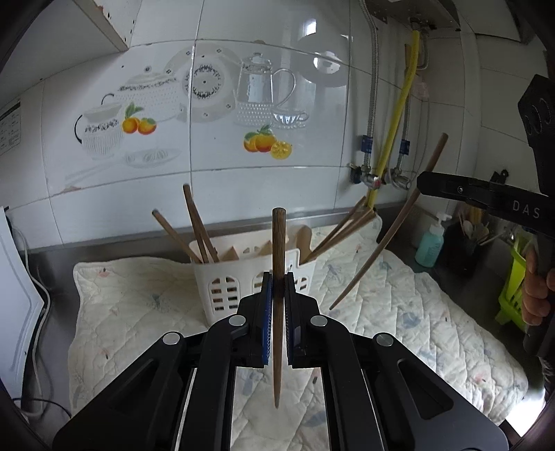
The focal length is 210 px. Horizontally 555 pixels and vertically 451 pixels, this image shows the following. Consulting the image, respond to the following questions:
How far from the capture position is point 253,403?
0.673 ft

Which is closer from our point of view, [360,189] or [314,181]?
[314,181]

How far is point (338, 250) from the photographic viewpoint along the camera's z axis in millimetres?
533

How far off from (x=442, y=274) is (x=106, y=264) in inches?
32.61

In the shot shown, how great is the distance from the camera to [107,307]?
29.6 centimetres

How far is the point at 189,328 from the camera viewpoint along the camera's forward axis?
1.005ft

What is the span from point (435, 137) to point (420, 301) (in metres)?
0.486

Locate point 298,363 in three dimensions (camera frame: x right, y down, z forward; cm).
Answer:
(0.7, 5.1, 6.6)

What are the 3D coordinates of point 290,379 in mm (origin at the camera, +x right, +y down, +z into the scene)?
(15, 218, 242)

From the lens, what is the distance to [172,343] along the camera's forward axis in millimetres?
62

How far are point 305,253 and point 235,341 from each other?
11.46 inches

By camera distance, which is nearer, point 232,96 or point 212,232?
point 232,96

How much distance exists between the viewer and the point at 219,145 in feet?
1.169

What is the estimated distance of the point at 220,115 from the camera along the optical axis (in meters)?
0.332

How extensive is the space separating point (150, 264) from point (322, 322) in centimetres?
38.4

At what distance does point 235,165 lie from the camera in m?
0.385

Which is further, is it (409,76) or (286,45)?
(409,76)

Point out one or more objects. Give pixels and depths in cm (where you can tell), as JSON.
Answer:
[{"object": "white holder", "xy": [222, 277], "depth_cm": 27.0}, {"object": "brown chopstick", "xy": [278, 250]}, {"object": "quilted mat", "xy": [138, 305], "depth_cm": 32.2}]
